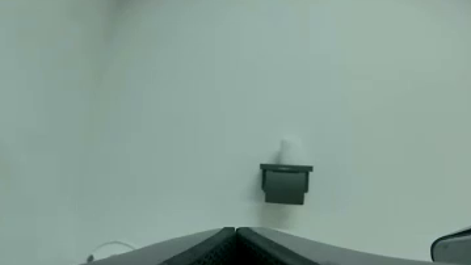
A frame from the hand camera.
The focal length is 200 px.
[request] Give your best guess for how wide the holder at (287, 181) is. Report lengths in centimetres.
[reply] Approximately 15.4 centimetres.
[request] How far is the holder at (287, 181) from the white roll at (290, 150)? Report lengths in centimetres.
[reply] Looks like 11.6 centimetres.
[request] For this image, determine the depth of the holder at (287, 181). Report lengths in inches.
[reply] Somewhere near 24.5 inches.
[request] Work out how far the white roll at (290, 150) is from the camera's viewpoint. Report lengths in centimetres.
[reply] Its depth is about 68.0 centimetres.
